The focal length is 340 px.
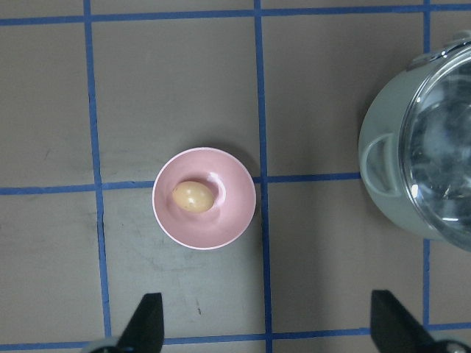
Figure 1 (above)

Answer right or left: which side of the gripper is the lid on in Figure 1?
right
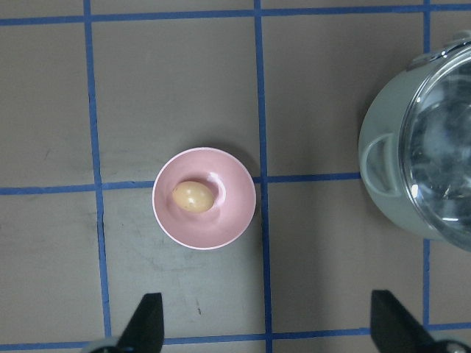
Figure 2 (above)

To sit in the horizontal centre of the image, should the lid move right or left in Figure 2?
left
